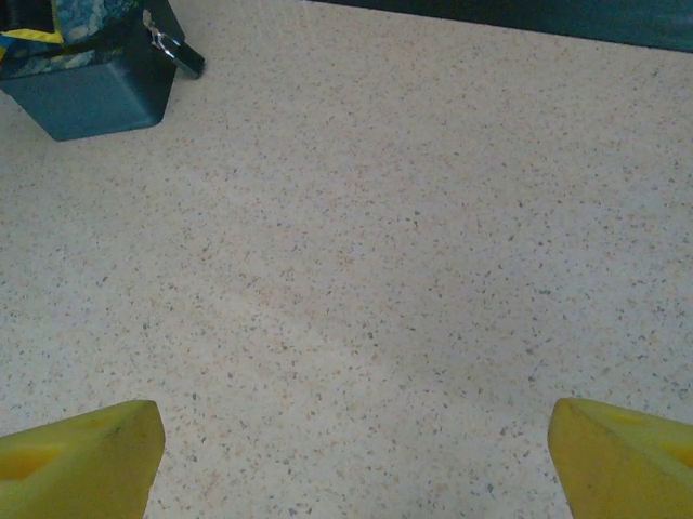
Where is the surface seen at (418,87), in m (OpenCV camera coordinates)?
(0.068, -0.170, 0.405)

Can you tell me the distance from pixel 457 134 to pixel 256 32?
28.9cm

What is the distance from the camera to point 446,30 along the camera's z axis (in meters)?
0.445

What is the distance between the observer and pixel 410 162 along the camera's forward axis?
0.357 meters

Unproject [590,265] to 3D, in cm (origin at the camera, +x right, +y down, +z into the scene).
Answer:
(16.6, 0.1, 28.8)

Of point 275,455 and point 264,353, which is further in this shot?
point 264,353

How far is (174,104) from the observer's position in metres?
0.447

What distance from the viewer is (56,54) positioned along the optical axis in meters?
0.386

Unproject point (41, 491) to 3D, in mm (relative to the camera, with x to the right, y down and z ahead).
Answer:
(-44, 33, 60)

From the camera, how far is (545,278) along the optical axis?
28.8cm

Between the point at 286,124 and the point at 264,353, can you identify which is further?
the point at 286,124

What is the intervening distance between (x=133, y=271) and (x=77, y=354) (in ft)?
0.238

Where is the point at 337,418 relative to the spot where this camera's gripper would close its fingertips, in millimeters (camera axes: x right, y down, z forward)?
(-8, 61, 167)

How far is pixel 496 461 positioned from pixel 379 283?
0.435 ft

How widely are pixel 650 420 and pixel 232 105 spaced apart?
0.438 meters

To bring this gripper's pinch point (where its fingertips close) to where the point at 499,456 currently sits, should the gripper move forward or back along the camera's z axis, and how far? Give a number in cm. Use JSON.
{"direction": "forward", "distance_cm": 14.4}

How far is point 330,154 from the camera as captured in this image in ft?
1.233

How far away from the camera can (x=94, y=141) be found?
1.426 feet

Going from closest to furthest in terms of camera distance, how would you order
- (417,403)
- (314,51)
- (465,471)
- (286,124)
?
(465,471) < (417,403) < (286,124) < (314,51)

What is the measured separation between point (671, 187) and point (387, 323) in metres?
0.235

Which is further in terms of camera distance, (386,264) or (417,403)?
(386,264)

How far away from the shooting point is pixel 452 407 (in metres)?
0.254

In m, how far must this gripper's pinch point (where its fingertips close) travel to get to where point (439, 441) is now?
0.175

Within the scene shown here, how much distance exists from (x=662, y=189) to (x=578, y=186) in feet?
0.188

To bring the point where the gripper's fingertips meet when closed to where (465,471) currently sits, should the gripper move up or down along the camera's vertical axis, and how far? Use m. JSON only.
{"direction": "down", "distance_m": 0.082}

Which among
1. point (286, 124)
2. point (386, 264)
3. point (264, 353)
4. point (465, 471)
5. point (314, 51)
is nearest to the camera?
point (465, 471)

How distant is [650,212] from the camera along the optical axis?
30.2 centimetres
